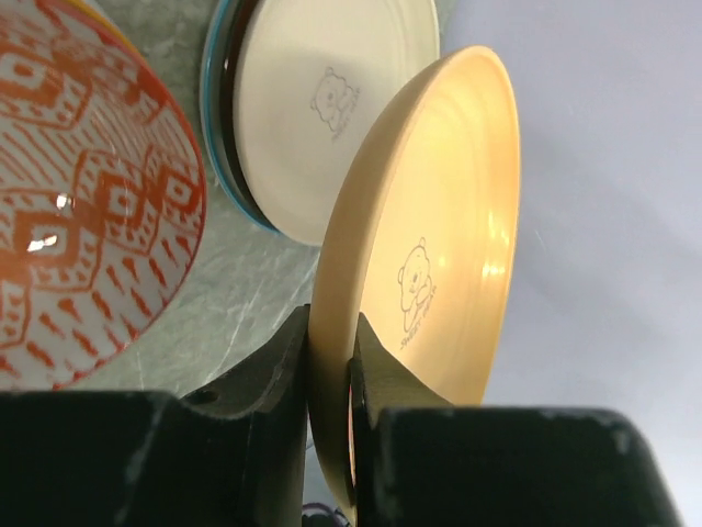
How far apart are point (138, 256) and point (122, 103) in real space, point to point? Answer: about 0.052 m
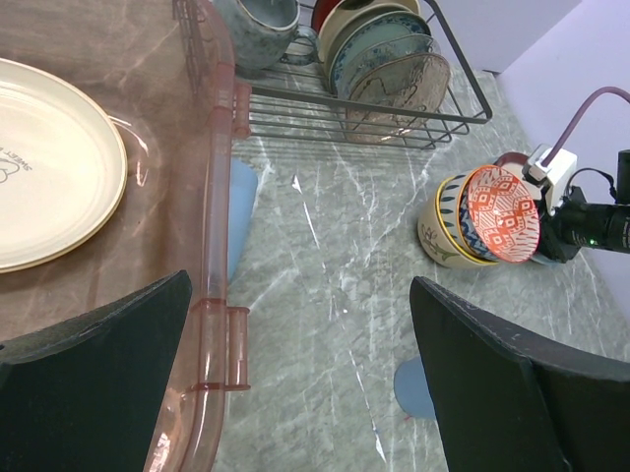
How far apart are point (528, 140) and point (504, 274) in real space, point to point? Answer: about 0.389 m
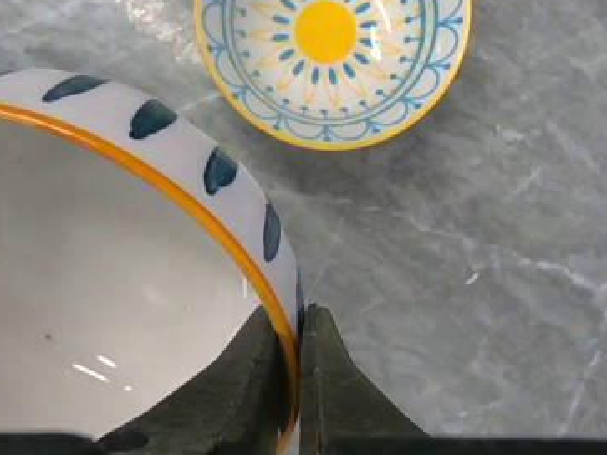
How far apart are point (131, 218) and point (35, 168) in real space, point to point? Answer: about 0.026 m
